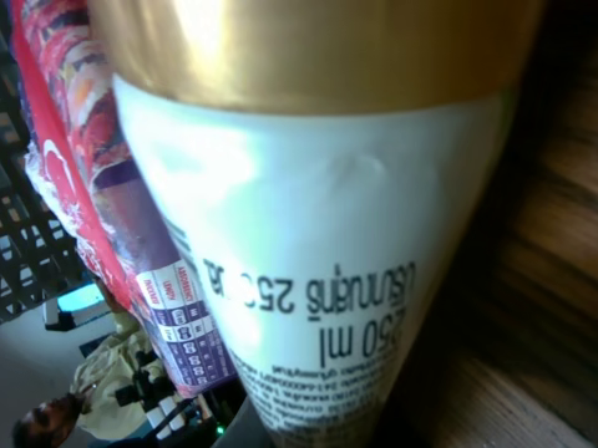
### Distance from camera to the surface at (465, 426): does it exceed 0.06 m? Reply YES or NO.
YES

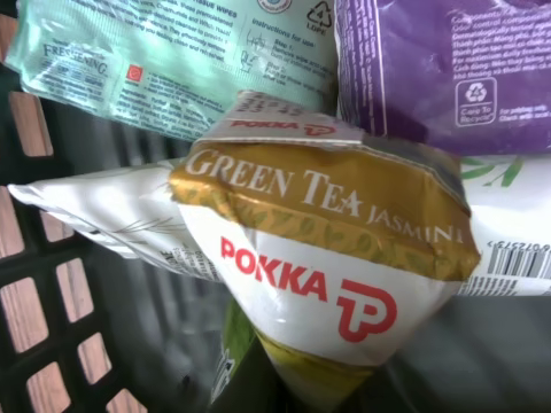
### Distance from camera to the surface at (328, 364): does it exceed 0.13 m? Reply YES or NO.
NO

